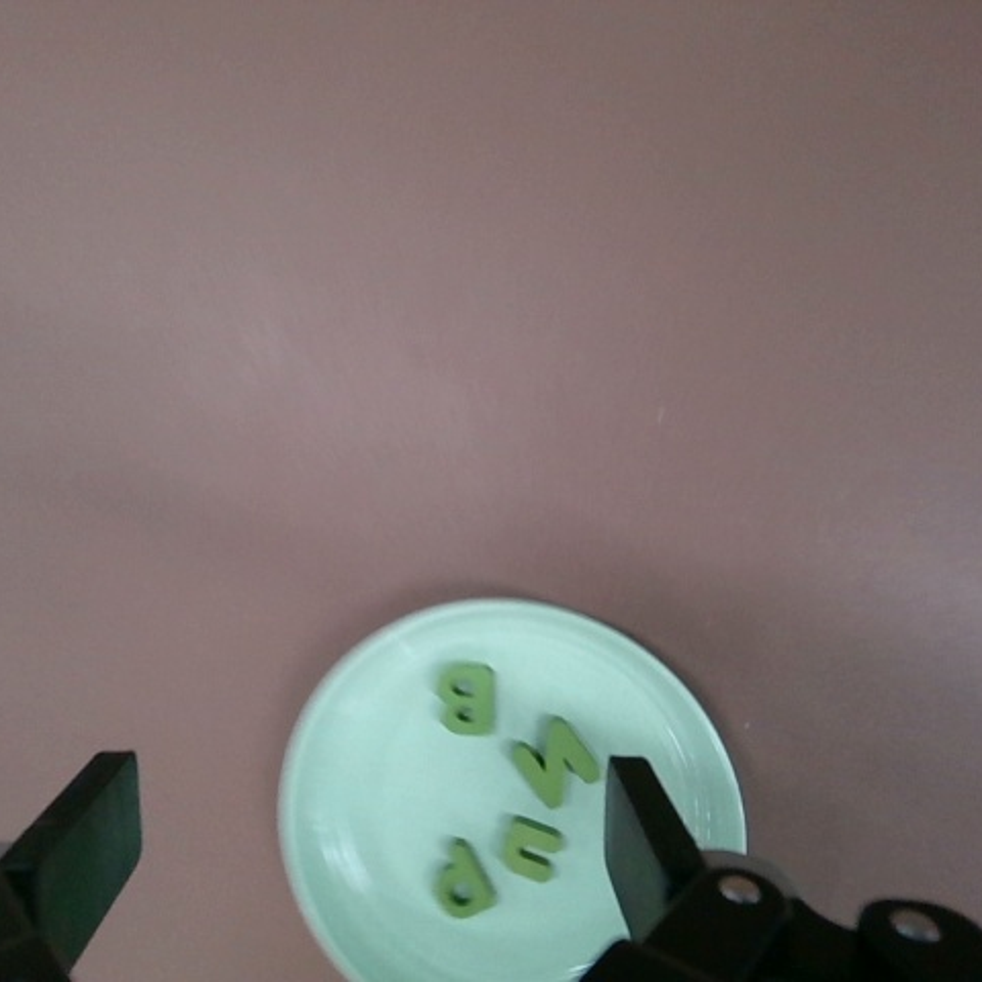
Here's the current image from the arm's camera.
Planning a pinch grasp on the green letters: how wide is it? 0.025 metres.
